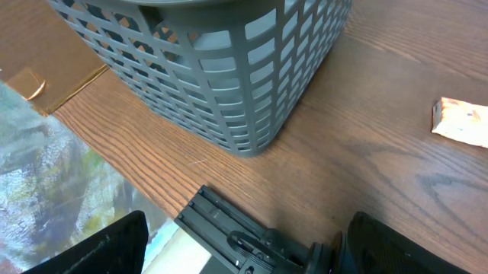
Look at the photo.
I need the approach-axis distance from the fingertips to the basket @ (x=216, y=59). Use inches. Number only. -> 4.6
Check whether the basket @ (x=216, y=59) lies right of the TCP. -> No
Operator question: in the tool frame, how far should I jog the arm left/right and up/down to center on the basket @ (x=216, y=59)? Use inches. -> left 0.8, then up 1.7
